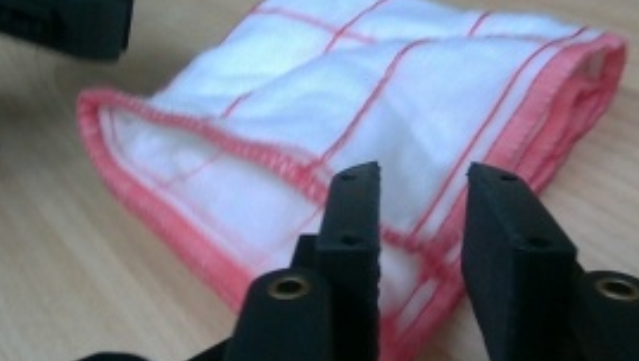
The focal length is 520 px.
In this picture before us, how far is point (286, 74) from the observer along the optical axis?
175 mm

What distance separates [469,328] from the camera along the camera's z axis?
0.447ft

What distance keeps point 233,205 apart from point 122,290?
0.06 meters

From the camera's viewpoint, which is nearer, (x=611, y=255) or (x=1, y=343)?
(x=611, y=255)

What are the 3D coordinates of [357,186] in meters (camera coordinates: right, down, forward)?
(0.007, 0.001, 0.088)

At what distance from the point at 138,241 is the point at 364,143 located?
97 millimetres

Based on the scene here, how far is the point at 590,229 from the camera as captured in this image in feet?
0.48

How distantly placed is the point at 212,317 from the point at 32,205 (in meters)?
0.10

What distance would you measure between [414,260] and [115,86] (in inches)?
7.43

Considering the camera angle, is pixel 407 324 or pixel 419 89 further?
pixel 419 89

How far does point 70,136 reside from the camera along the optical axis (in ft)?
0.78

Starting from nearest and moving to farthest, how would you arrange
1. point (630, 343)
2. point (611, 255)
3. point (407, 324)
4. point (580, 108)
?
point (630, 343), point (407, 324), point (611, 255), point (580, 108)

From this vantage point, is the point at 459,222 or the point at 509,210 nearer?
the point at 509,210

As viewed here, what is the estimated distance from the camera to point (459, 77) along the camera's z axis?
15.2cm

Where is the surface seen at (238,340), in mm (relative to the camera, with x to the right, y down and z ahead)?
(-9, 18, 58)

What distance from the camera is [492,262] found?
0.08 meters

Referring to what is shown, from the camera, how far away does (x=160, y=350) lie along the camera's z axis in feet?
0.52

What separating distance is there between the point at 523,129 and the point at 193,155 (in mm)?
95

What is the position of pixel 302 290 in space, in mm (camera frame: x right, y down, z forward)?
(-2, 14, 68)

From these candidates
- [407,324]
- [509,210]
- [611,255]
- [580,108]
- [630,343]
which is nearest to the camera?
[630,343]

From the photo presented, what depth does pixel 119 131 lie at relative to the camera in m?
0.17

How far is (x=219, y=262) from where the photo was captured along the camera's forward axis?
13.3cm
